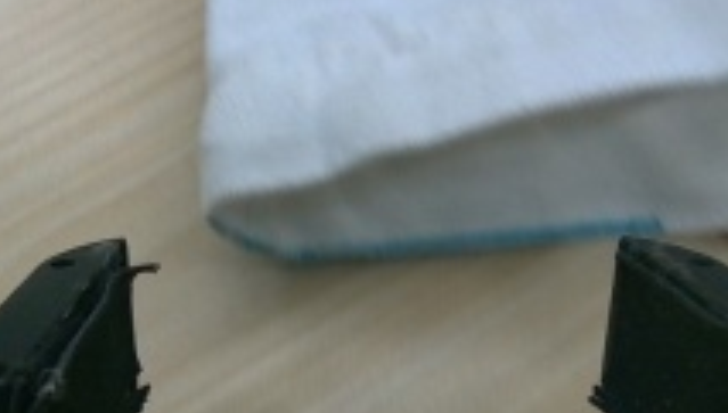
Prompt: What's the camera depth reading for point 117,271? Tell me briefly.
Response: 9.0cm or so.

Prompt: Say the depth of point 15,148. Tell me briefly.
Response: About 15.9cm.

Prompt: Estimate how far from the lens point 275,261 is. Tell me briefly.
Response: Depth: 14.3cm.

